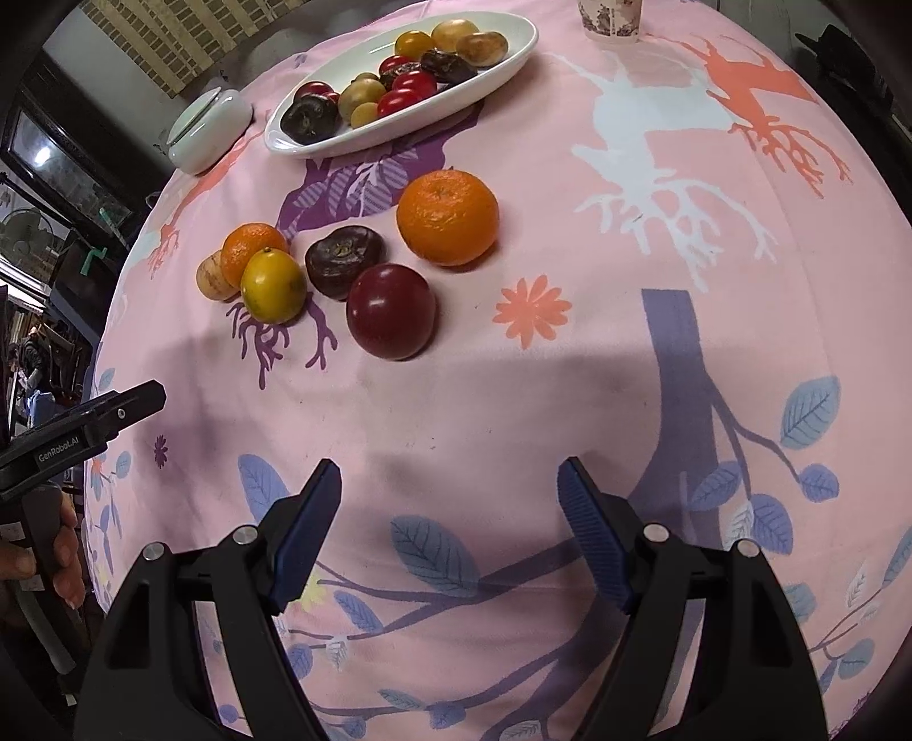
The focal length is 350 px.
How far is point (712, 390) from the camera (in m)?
0.11
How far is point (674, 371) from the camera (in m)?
0.12
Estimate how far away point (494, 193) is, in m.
0.17
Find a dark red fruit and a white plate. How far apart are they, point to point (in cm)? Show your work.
Dark red fruit: pixel (391, 309), depth ~ 13.5 cm
White plate: pixel (438, 109), depth ~ 17.1 cm
Difference in the image plane ~ 13.8 cm
Depth difference = 17.1 - 13.5 = 3.6 cm
Straight-line distance = sqrt(difference in the image plane**2 + depth difference**2) = sqrt(13.8**2 + 3.6**2) = 14.3 cm
